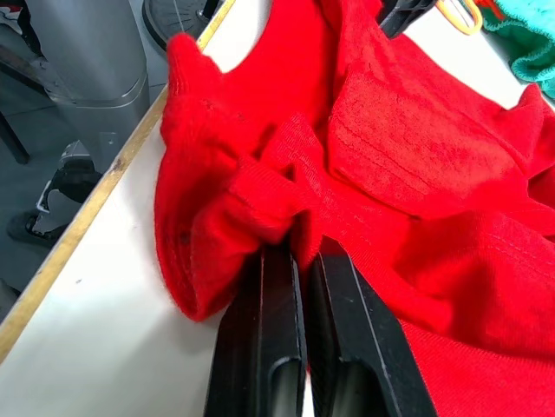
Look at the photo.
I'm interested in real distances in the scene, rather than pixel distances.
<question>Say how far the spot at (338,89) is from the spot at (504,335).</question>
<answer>10.2 cm.</answer>
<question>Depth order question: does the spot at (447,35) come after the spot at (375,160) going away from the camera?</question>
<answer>Yes.</answer>
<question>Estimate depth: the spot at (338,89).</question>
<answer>13.6 cm.</answer>
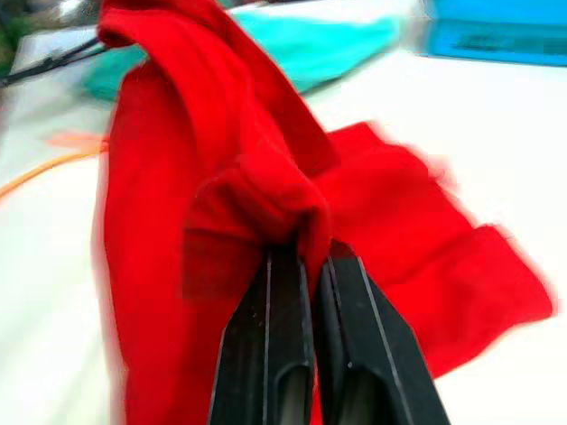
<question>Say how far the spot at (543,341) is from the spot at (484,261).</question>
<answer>5.2 cm.</answer>
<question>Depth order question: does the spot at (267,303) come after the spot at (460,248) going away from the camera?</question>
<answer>No.</answer>
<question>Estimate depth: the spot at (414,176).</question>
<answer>27.5 cm.</answer>
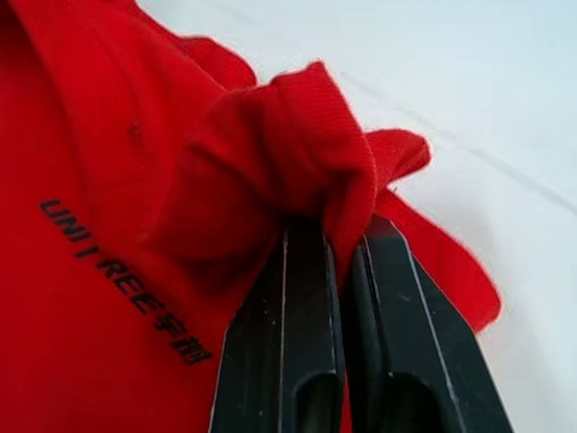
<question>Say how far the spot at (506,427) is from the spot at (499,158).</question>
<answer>16.4 cm.</answer>
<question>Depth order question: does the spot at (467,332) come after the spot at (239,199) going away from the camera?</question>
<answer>No.</answer>
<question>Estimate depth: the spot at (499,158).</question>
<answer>19.7 cm.</answer>
